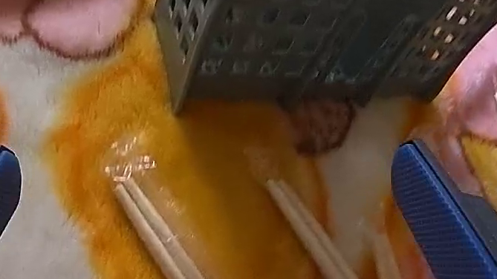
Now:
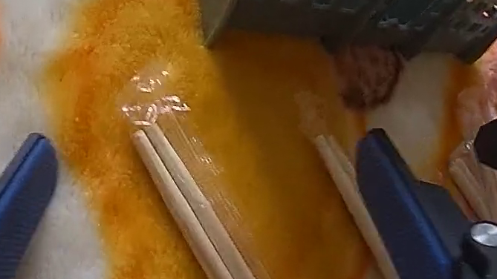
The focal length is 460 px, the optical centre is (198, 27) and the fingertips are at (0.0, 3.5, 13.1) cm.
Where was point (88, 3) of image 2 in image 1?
[75, 88]
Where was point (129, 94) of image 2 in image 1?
[110, 157]
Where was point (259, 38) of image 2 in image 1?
[219, 104]
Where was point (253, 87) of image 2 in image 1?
[214, 145]
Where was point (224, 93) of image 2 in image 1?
[189, 152]
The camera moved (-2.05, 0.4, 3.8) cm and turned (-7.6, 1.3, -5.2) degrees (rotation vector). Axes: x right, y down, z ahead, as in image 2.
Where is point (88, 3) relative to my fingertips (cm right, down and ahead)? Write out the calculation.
Match in image 1: (75, 88)
Lens distortion: too large to triangulate
Depth ≈ 15.1 cm
Right of the camera = (x − centre x) × depth / focal length = (88 − 198) × 15.1 / 460 = -3.6 cm
Down from the camera = (y − centre y) × depth / focal length = (3 − 27) × 15.1 / 460 = -0.8 cm
From the fingertips = (right, down, depth) − fingertips = (-3.6, -0.8, 15.1) − (0.0, 3.5, 13.1) = (-3.6, -4.3, 2.0) cm
Between the fingers? no
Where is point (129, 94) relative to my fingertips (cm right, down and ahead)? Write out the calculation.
Match in image 1: (110, 157)
Lens distortion: too large to triangulate
Depth ≈ 13.7 cm
Right of the camera = (x − centre x) × depth / focal length = (129 − 198) × 13.7 / 460 = -2.1 cm
Down from the camera = (y − centre y) × depth / focal length = (94 − 27) × 13.7 / 460 = 2.0 cm
From the fingertips = (right, down, depth) − fingertips = (-2.1, 2.0, 13.7) − (0.0, 3.5, 13.1) = (-2.1, -1.5, 0.6) cm
Between the fingers? maybe
